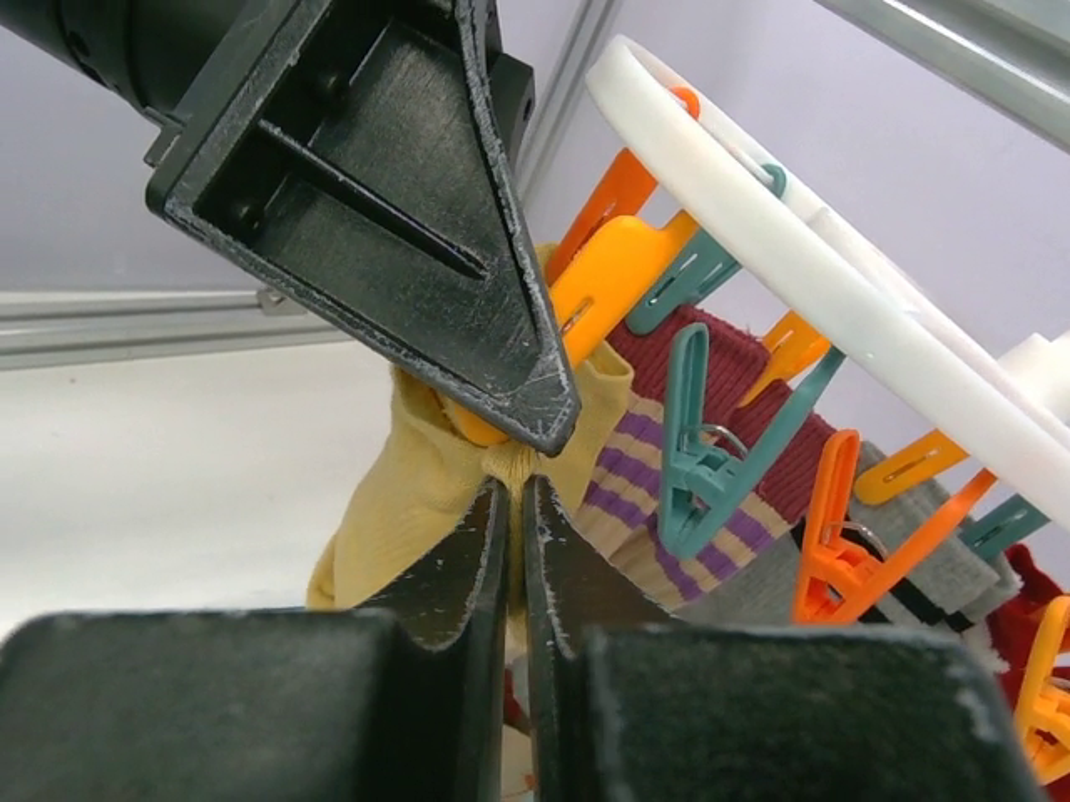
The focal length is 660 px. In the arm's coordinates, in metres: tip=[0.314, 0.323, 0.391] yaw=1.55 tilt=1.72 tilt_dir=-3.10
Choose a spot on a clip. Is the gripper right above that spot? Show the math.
Clip: at (606, 278)
Spot straight below the gripper: (518, 495)
Gap right in the image ≈ 0.004 m
Gap up in the image ≈ 0.036 m
Image right, in the arm's axes = (cos(yaw), sin(yaw)) = (cos(1.55), sin(1.55)) = (0.021, 1.000)
Image up, in the arm's axes = (-sin(yaw), cos(yaw)) = (-1.000, 0.021)
Move = gap right * image right + gap up * image up = 0.004 * (0.021, 1.000) + 0.036 * (-1.000, 0.021) = (-0.036, 0.005) m
New position = tip + move = (0.314, 0.323) + (-0.036, 0.005) = (0.278, 0.328) m
Distance to move = sqrt((-0.036)^2 + 0.005^2) = 0.036 m
Lined up (within 0.02 m)? 0.036 >= 0.02, so no
